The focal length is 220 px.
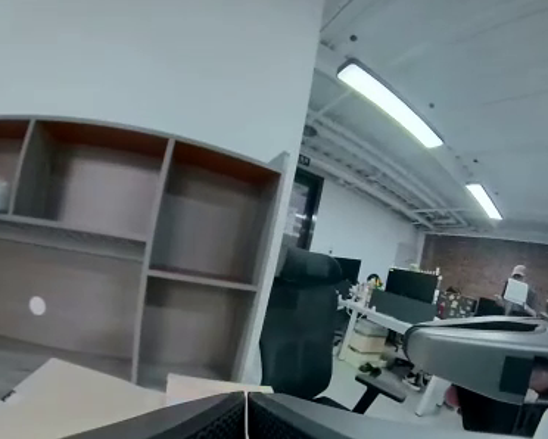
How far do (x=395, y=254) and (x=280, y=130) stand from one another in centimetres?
460.0

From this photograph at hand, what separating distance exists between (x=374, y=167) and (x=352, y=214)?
2.936 feet

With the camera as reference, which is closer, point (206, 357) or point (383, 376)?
point (206, 357)

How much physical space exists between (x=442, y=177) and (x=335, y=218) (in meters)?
1.858

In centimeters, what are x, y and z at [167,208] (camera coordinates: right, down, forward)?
(-26.8, -3.7, 53.6)

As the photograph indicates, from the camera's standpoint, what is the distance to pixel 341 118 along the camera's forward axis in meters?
2.663

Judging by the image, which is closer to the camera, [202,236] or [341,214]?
[202,236]

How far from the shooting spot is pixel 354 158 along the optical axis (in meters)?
3.507

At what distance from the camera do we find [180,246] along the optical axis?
541 millimetres

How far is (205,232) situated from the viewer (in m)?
0.574

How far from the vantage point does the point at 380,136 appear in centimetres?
281.6

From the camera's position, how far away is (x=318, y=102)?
2416mm

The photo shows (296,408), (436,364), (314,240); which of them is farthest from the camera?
(314,240)

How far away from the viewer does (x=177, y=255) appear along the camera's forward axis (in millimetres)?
535

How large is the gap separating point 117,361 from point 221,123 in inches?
28.18

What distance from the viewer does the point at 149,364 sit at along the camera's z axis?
17.58 inches

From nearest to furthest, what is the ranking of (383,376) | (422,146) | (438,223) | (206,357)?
(206,357) < (383,376) < (422,146) < (438,223)

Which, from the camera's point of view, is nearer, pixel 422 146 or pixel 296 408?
pixel 296 408

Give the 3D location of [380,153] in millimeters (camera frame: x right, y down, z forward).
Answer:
(1486, -960, 3121)

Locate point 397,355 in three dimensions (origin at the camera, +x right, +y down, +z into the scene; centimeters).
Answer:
(183.2, 181.2, 261.1)

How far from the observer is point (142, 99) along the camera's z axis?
1.765 feet

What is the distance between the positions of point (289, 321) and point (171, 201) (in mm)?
672

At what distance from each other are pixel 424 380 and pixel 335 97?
3.307 metres
